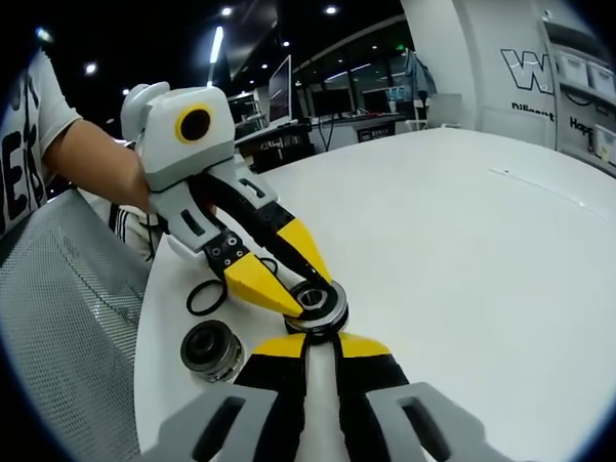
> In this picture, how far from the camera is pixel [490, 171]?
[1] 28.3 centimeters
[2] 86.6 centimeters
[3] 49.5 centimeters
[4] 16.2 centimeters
[1]
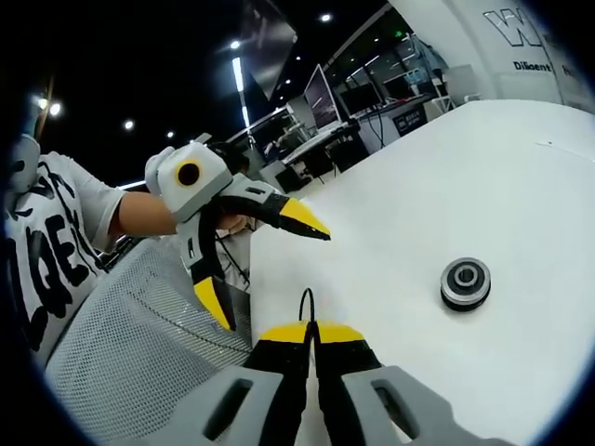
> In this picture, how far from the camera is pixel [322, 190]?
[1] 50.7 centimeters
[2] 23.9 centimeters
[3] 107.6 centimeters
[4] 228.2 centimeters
[1]
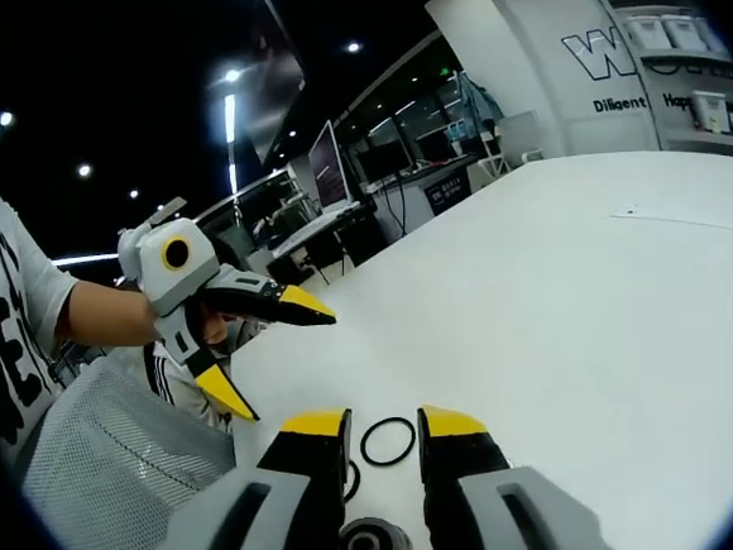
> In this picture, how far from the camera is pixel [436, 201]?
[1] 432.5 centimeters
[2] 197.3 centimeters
[2]
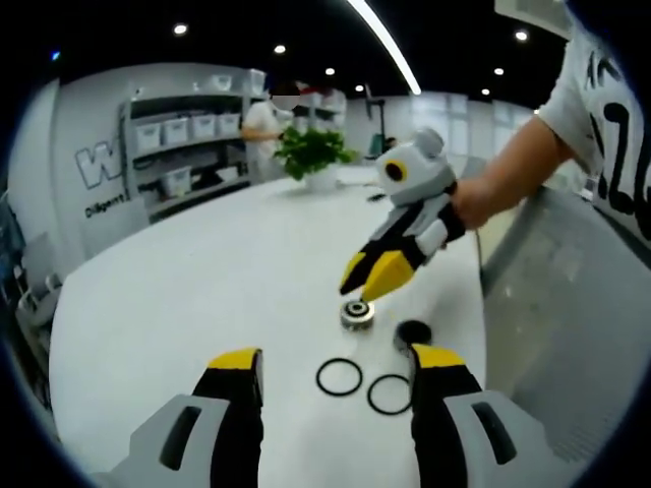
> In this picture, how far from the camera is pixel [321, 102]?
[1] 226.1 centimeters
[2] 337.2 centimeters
[2]
